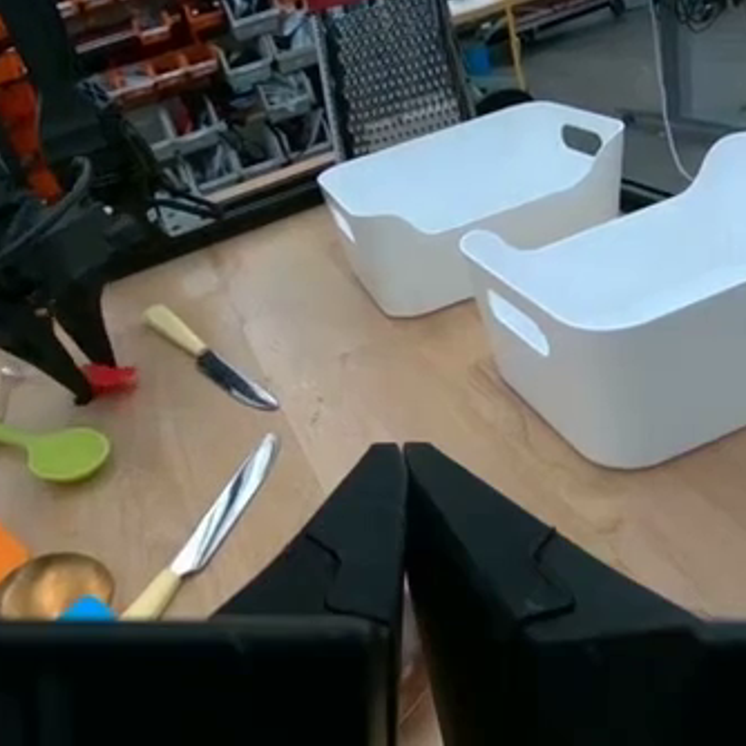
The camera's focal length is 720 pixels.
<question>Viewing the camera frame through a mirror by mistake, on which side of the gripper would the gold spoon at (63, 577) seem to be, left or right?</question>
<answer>Right.</answer>
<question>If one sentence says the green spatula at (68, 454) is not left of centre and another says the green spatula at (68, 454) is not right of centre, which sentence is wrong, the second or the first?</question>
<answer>The first.</answer>
